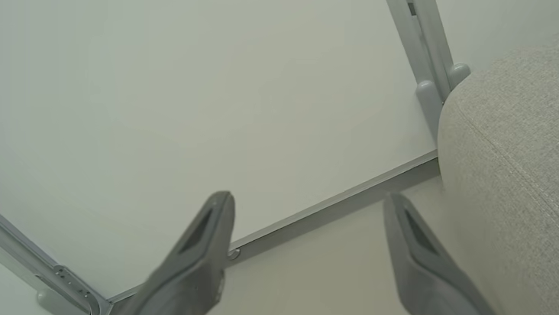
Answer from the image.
Question: How far is pixel <353, 45> from where the picture was taken? No need to be exact. Say it as you would aloud.
Answer: sixty-nine centimetres

Question: How far is pixel <214, 134> from where the picture was taken? No need to be exact. Say it as you would aloud.
Answer: seventy-eight centimetres

Question: How far is pixel <532, 199> from where the picture was taken? No need to be exact. Say it as you would aloud.
Answer: twenty-eight centimetres

Question: How far is pixel <66, 270> from where the picture was taken? No need to be exact. Say it as you would aloud.
Answer: ninety-four centimetres

Question: How far is pixel <490, 130> from where the picture was taken? No need to be exact. Say it as you would aloud.
Answer: thirty-six centimetres

